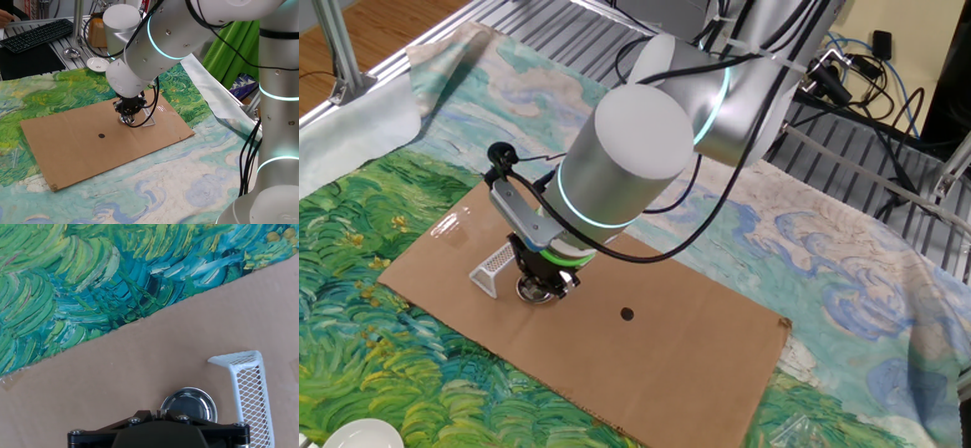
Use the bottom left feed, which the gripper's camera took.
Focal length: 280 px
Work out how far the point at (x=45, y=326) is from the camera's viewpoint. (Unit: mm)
Roughly 287 mm from the viewpoint.
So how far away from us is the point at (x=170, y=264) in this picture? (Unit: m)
The point at (x=170, y=264) sits about 0.302 m away.
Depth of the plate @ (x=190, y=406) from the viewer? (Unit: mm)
It's roughly 292 mm from the lens.
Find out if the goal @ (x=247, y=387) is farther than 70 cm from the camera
no
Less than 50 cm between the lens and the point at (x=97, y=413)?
yes
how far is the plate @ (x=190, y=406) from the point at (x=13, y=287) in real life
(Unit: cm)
It's about 21.4 cm.
